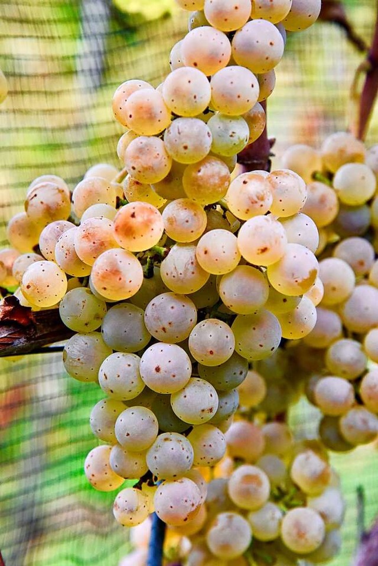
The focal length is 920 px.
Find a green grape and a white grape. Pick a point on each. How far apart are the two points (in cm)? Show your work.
Green grape: at (258, 46), depth ≈ 25.6 cm
White grape: at (165, 368), depth ≈ 26.3 cm
Difference in the image plane ≈ 9.5 cm
Depth difference = 26.3 - 25.6 = 0.7 cm
Total distance = √(difference in the image plane² + depth difference²) = √(9.5² + 0.7²) = 9.5 cm
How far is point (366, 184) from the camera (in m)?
0.354
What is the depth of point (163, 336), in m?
0.267
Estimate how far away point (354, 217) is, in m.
0.359
